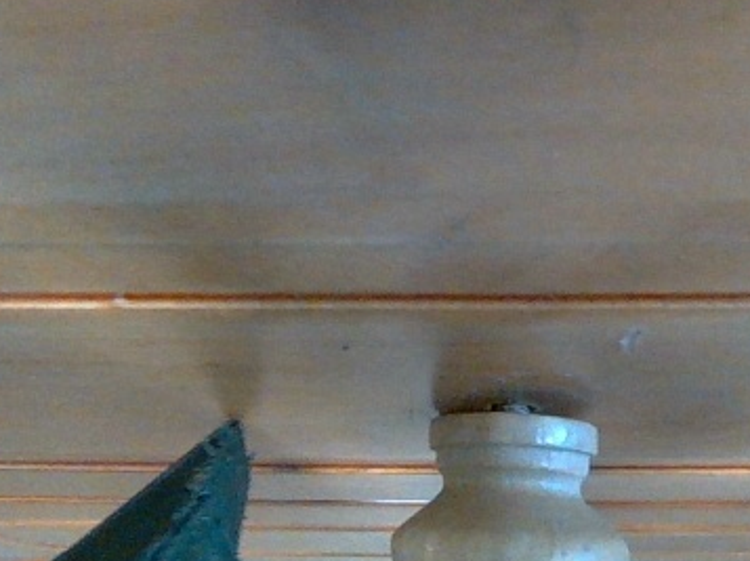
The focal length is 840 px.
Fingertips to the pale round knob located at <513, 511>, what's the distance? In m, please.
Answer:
0.014 m
